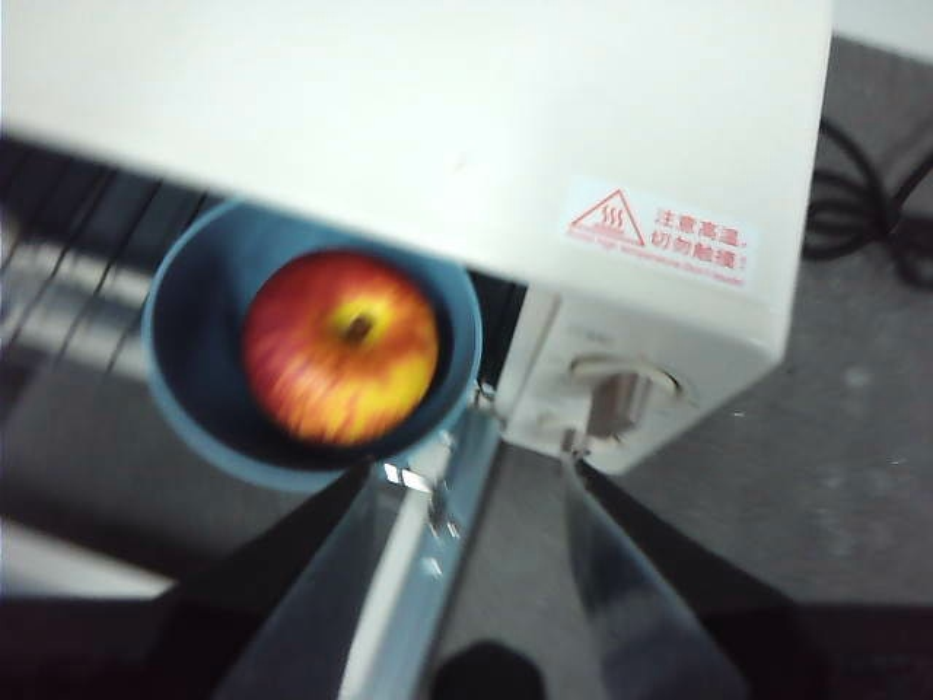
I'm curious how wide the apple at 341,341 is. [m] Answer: 0.069 m, roughly.
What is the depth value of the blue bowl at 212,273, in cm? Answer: Looks like 25.8 cm.
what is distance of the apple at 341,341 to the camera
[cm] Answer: Maybe 22.8 cm.
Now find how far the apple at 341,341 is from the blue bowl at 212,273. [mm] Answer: Looks like 69 mm.
